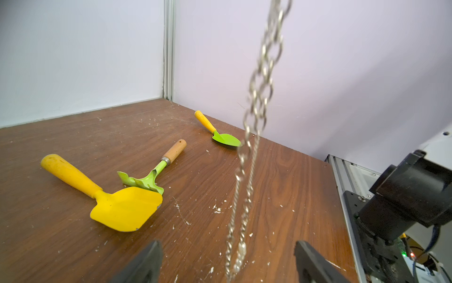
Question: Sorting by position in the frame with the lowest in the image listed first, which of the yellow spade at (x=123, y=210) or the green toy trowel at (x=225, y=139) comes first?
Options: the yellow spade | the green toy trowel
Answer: the yellow spade

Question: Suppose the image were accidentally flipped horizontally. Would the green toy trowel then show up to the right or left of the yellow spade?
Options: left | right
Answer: left

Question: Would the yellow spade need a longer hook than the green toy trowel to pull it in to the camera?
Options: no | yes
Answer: no

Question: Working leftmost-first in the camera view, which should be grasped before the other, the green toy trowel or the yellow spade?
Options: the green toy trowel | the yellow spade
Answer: the yellow spade

